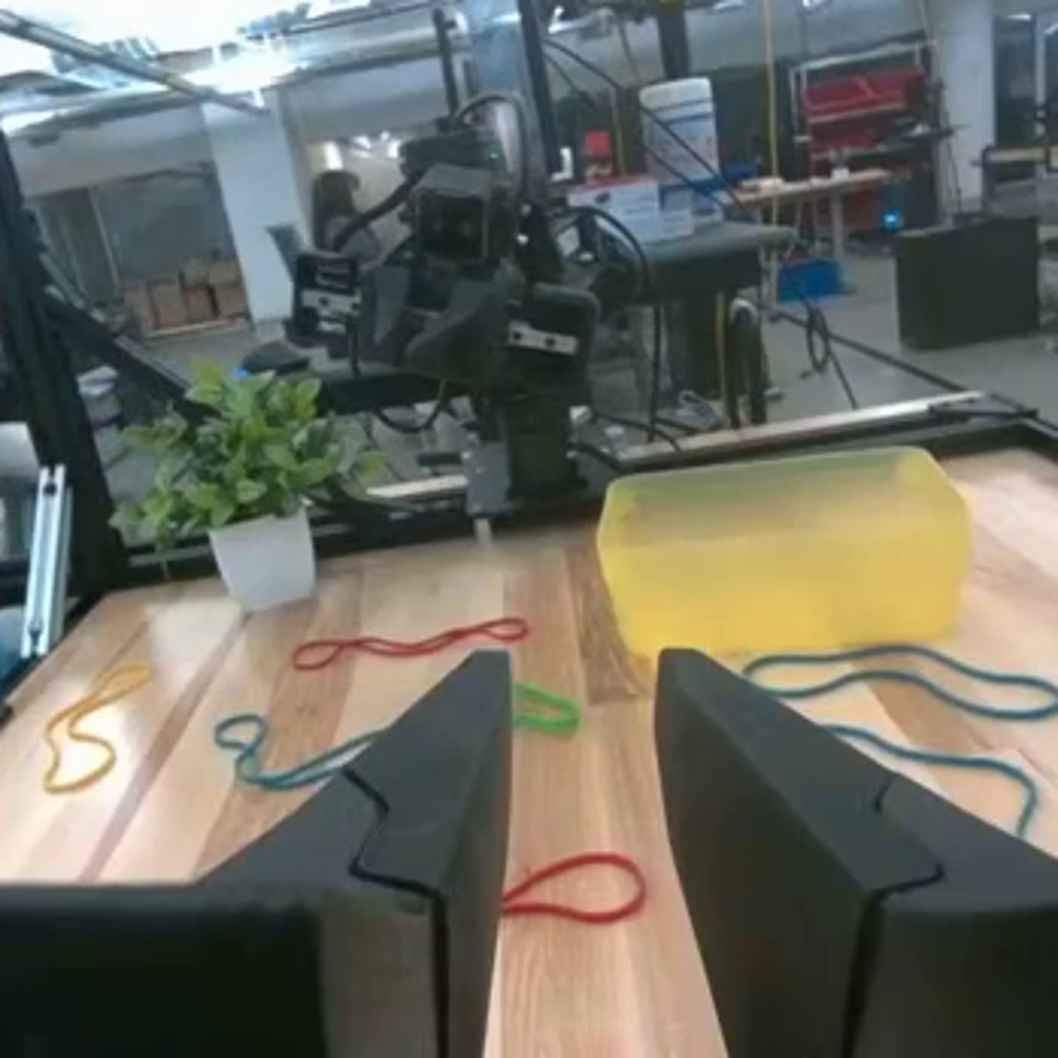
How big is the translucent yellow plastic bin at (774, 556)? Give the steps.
Physical size ≈ 17.6 cm
Edges: (606, 568), (968, 540)
Size in the image = √((968 − 606)² + (568 − 540)²) = 363 px
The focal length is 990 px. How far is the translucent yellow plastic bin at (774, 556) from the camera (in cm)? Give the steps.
Distance = focal length × physical size ÷ size in the image = 990 × 17.6 ÷ 363 = 48.0 cm
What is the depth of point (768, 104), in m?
4.109
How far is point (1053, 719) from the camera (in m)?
0.414
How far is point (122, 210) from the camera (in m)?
4.150
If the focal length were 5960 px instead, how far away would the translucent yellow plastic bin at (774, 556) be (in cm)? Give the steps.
Distance = focal length × physical size ÷ size in the image = 5960 × 17.6 ÷ 363 = 289.0 cm
